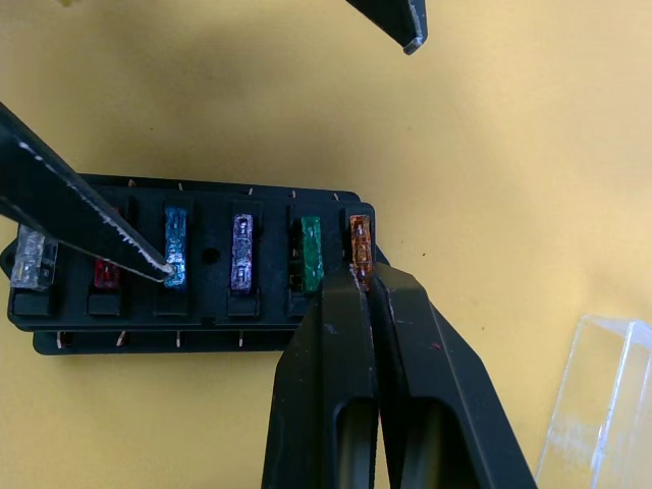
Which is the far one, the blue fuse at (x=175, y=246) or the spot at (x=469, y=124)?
the spot at (x=469, y=124)
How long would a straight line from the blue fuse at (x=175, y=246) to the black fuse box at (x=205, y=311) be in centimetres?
1.9 cm
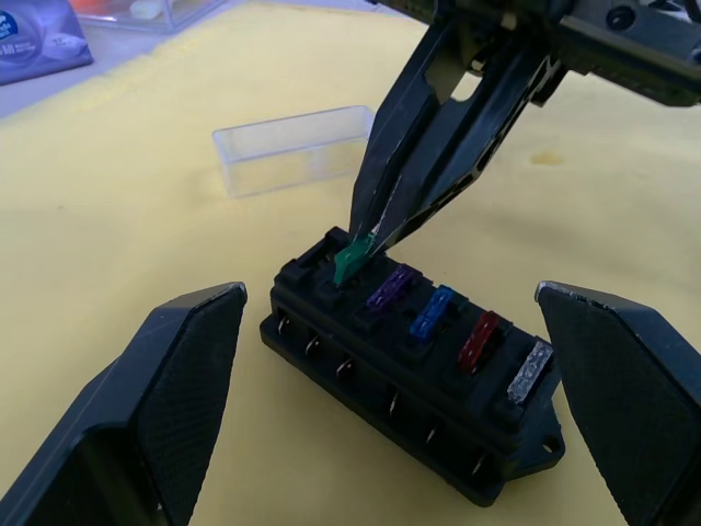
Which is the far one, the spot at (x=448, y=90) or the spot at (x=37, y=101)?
the spot at (x=37, y=101)
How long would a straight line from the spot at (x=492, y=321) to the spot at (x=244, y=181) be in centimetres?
15.3 cm
